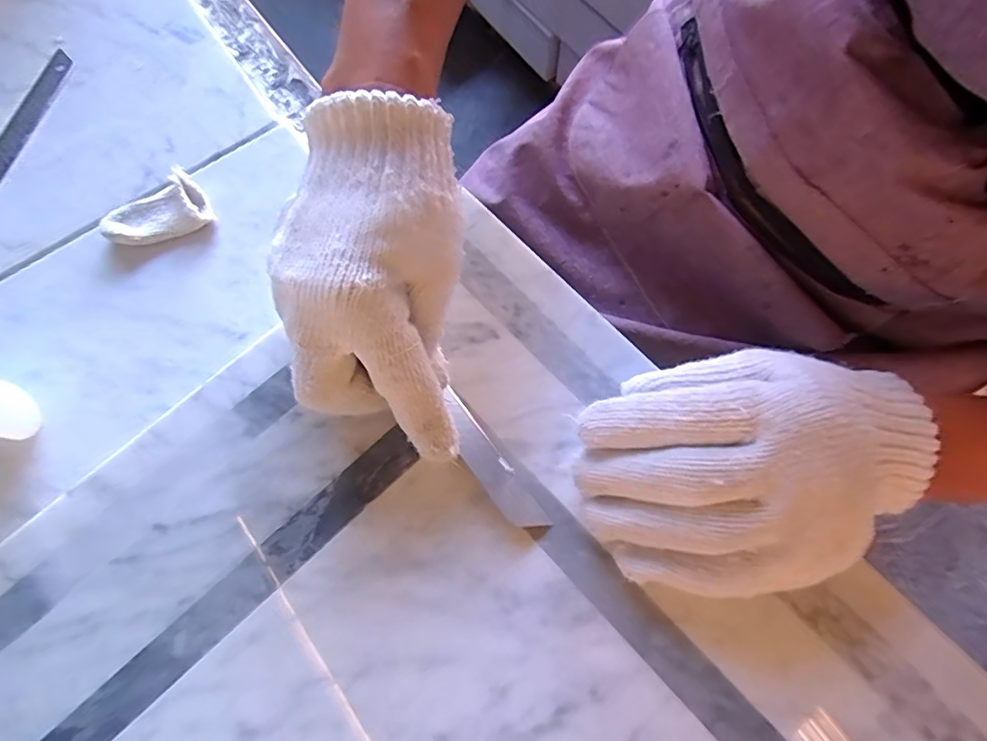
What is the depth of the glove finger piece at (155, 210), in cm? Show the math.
Endpoints: (112, 242), (196, 183)
Real size ≈ 5.8 cm
Size in pixels = √((196 − 112)² + (242 − 183)²) = 103 px
Focal length ≈ 520 px
Depth = focal length × real size ÷ size in pixels = 520 × 5.8 ÷ 103 = 29.3 cm
